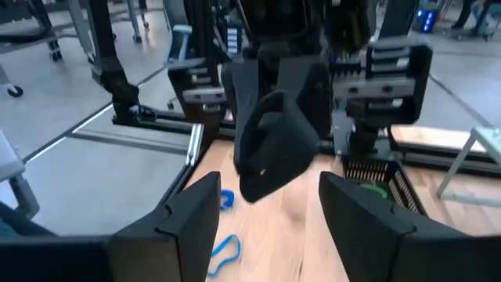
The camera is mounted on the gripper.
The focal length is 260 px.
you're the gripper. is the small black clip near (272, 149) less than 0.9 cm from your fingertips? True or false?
false
